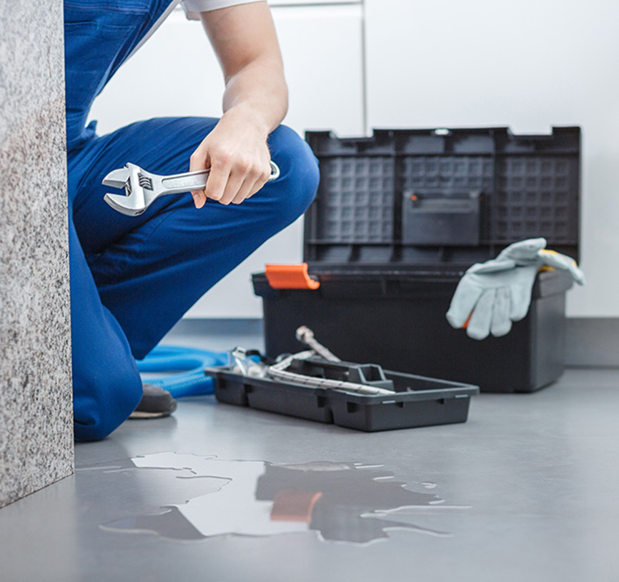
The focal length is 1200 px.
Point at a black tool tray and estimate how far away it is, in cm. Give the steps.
Pixel: (349, 405)
Opposite edges: (214, 385), (467, 405)
Apparent size = sqrt((467 - 214)^2 + (405 - 385)^2) = 254 px
Actual size ≈ 34.3 cm
Depth = focal length * actual size / apparent size = 1200 * 34.3 / 254 = 162.0 cm
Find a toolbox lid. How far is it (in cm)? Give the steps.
Pixel: (439, 198)
Opposite edges: (306, 213), (578, 183)
Apparent size = sqrt((578 - 306)^2 + (213 - 183)^2) = 274 px
Actual size ≈ 48.4 cm
Depth = focal length * actual size / apparent size = 1200 * 48.4 / 274 = 212.0 cm
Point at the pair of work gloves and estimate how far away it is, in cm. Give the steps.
Pixel: (504, 287)
Opposite edges: (451, 324), (558, 253)
Apparent size = sqrt((558 - 451)^2 + (324 - 253)^2) = 128 px
Actual size ≈ 19.7 cm
Depth = focal length * actual size / apparent size = 1200 * 19.7 / 128 = 184.7 cm
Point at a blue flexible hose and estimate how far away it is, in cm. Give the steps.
Pixel: (181, 369)
Opposite edges: (137, 368), (225, 365)
Apparent size = sqrt((225 - 137)^2 + (368 - 365)^2) = 88 px
Actual size ≈ 15.3 cm
Depth = focal length * actual size / apparent size = 1200 * 15.3 / 88 = 208.6 cm
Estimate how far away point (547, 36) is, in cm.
209.6
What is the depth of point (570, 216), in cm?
204.7
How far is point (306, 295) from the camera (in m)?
1.96
